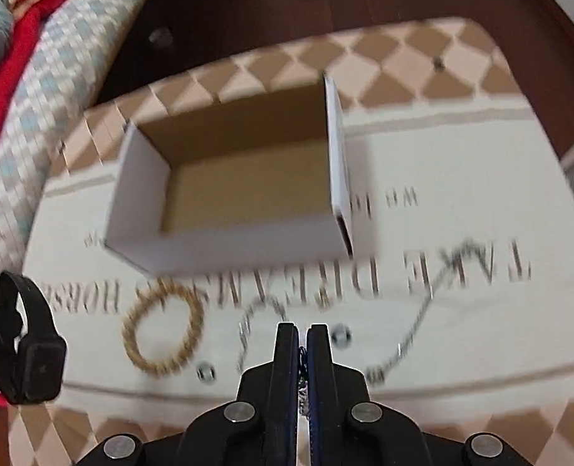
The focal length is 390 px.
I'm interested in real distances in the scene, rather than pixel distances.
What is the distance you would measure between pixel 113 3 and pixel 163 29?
66.7cm

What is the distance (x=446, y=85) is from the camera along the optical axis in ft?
1.094

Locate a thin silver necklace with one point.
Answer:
(403, 340)

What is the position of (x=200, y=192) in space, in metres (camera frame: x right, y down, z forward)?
(-0.080, -0.037, 0.352)

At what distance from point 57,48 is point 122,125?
381mm

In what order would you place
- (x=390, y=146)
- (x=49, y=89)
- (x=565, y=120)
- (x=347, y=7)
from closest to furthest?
(x=390, y=146) < (x=49, y=89) < (x=565, y=120) < (x=347, y=7)

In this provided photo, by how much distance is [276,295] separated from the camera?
0.291 m

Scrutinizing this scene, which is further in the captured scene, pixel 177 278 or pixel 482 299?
pixel 177 278

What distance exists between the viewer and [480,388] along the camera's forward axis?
0.724 ft

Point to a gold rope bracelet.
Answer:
(161,333)

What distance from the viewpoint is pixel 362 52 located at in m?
0.380

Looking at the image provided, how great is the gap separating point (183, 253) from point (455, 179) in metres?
0.221

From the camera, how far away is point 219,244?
26.6 centimetres

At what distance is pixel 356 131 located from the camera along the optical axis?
336mm

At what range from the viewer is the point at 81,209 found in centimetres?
39.7

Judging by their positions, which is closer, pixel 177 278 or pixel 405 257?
pixel 405 257

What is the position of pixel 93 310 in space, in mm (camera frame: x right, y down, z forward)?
(-187, 74, 333)

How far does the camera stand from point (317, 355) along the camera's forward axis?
0.103m

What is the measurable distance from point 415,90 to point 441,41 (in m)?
0.088
